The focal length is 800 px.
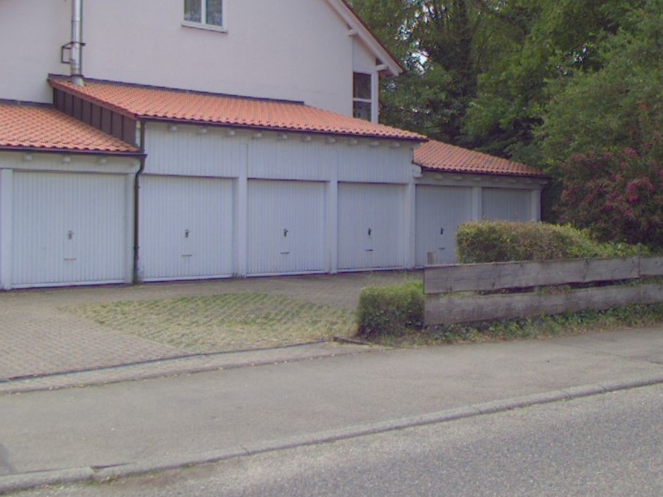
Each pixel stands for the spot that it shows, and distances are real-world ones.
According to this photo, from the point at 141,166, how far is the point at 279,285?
4046 millimetres

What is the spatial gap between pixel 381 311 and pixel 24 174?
28.6 ft

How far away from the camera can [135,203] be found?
16095 mm

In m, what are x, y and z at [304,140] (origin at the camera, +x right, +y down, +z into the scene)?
(-0.64, -2.40, 18.33)

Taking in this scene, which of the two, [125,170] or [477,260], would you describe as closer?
[477,260]

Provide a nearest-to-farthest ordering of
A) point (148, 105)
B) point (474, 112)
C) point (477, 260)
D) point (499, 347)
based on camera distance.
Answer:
1. point (499, 347)
2. point (477, 260)
3. point (148, 105)
4. point (474, 112)

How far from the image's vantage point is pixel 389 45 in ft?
99.5

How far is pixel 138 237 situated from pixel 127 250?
0.43 metres

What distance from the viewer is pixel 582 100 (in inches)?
495

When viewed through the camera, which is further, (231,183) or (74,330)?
(231,183)

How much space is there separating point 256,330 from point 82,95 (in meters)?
10.1

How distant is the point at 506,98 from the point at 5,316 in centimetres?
2136

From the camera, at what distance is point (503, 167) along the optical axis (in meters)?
21.9

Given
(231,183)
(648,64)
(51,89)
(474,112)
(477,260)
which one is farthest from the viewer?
(474,112)

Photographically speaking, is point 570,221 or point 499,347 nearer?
point 499,347

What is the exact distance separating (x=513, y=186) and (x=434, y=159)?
3924mm

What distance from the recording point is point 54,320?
988 centimetres

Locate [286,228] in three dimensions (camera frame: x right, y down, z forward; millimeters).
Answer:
(-1049, -459, 18377)

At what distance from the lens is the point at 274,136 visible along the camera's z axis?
17.8 m

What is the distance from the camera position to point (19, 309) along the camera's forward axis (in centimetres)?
1095

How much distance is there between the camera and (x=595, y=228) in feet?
40.0

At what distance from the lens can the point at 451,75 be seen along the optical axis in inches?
1298

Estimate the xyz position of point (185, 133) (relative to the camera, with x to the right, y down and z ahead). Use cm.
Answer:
(-307, -229, 1645)
